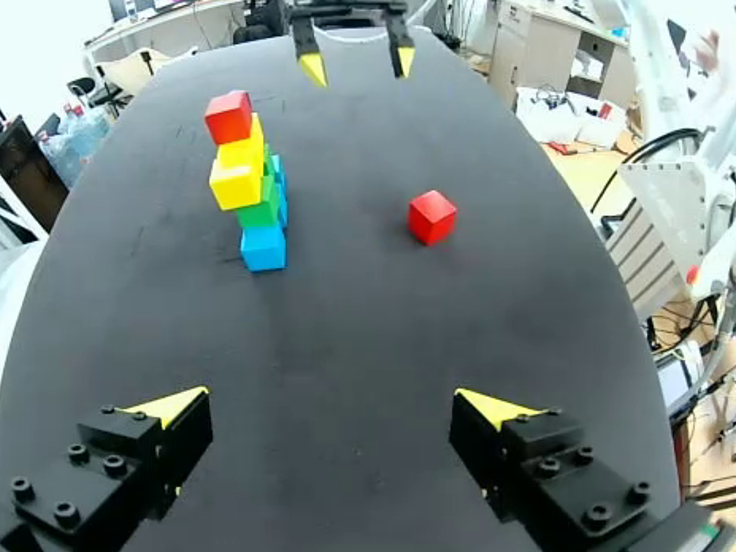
1. Planning a pinch grasp on the loose red cube: how wide is it in cm? Just the number.
4.3
